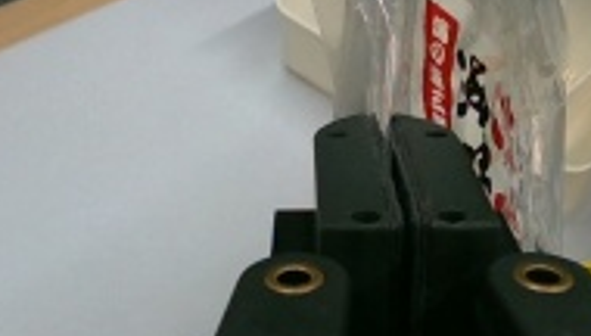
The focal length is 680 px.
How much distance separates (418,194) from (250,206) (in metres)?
0.286

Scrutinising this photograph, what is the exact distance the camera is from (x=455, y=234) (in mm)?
83

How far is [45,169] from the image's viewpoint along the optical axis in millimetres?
386

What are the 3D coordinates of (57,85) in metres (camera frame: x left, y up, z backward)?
(0.149, 0.051, -0.440)

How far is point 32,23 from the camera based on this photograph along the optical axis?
499 millimetres

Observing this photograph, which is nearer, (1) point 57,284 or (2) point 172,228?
(1) point 57,284

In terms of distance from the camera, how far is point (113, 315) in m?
0.320

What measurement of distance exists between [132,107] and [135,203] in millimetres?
82

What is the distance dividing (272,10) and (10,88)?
193mm

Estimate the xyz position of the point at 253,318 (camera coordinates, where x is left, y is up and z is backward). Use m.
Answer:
(0.004, -0.016, -0.070)

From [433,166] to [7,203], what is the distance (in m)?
0.318

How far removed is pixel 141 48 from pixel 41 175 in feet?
0.426

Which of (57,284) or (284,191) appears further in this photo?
(284,191)

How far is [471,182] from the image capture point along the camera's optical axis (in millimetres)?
95

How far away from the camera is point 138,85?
0.443 metres

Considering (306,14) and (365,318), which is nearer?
(365,318)

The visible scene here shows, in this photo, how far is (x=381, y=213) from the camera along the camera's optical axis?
3.42 inches

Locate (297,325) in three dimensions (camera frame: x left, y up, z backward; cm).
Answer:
(0.0, -1.6, -6.9)

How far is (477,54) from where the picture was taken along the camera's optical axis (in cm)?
13.8

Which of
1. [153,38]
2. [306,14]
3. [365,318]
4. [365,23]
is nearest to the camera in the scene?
[365,318]

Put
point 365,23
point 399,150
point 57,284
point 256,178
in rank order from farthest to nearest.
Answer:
point 256,178, point 57,284, point 365,23, point 399,150

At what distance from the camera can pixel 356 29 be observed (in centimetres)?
12.9
